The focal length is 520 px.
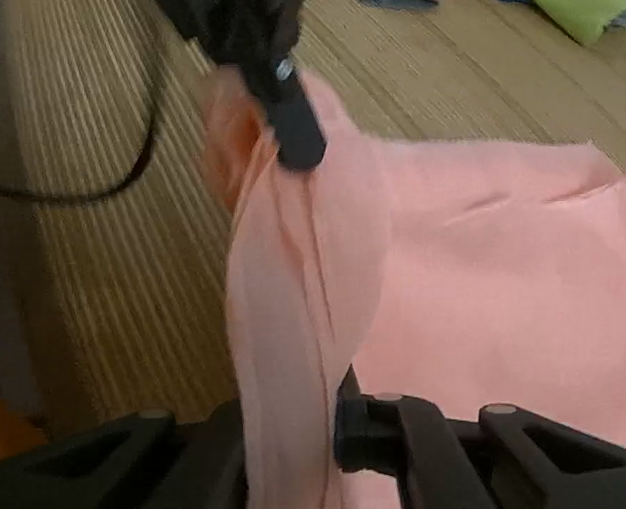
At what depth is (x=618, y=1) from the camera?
0.502m

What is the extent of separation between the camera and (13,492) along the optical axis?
0.195ft

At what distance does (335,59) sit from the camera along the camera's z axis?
42.5 cm

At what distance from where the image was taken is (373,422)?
0.100 m

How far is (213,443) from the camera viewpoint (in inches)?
3.21

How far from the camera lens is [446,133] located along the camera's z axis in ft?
1.292
